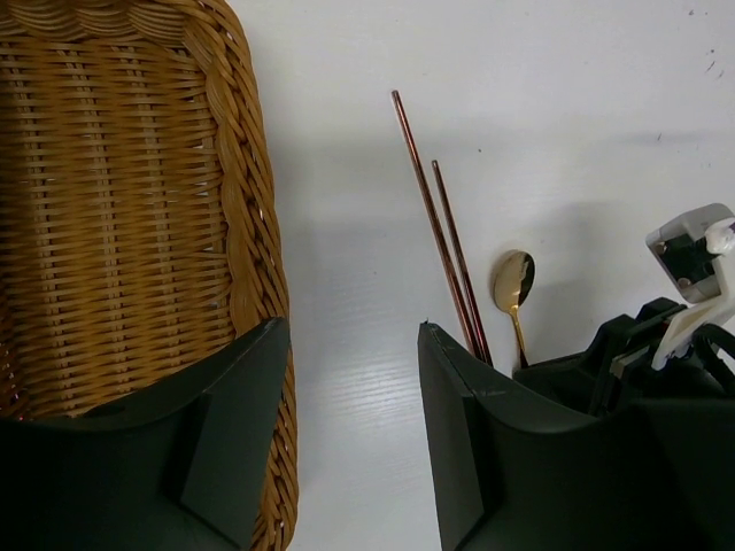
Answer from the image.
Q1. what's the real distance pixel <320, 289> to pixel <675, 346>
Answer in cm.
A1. My estimate is 19.6 cm.

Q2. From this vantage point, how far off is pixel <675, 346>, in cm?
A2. The camera is 22.5 cm from pixel <675, 346>.

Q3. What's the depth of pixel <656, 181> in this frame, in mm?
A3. Around 371 mm.

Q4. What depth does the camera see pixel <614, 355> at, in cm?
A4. Somewhere near 23.8 cm.

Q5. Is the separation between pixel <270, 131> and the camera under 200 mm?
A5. no

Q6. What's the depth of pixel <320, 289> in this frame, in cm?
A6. Roughly 28.4 cm from the viewpoint.

